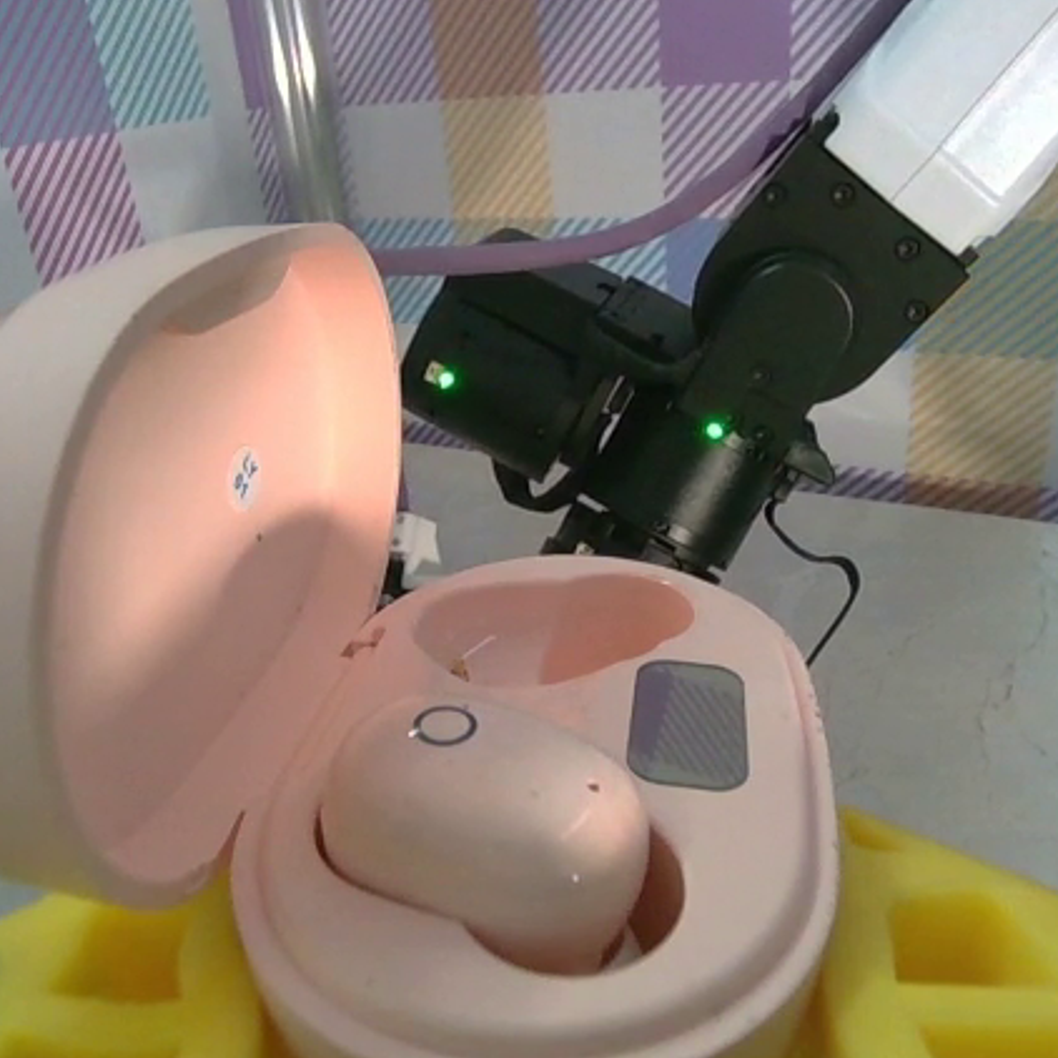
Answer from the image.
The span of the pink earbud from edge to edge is 1.3 centimeters.
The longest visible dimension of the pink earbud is 2.0 centimeters.
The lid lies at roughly 6.8 centimeters from the camera.
